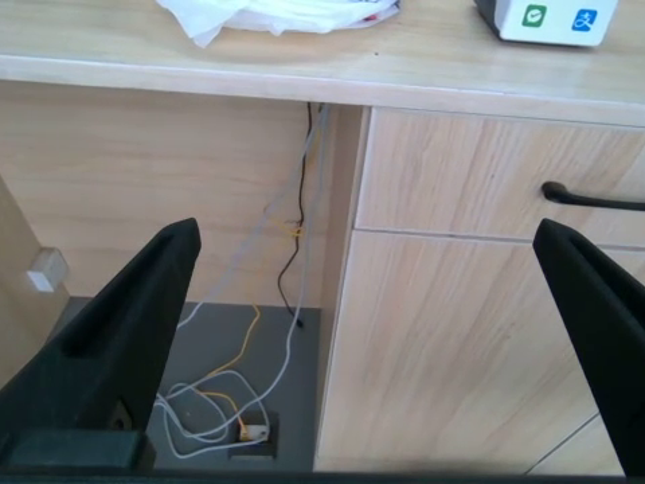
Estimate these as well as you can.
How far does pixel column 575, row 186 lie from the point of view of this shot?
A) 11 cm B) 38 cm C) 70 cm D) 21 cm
B) 38 cm
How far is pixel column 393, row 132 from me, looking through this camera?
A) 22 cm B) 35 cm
B) 35 cm
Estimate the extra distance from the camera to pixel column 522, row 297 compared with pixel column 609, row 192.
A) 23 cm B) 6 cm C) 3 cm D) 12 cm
D) 12 cm
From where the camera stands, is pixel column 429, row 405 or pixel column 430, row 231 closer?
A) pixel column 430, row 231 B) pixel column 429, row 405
A) pixel column 430, row 231
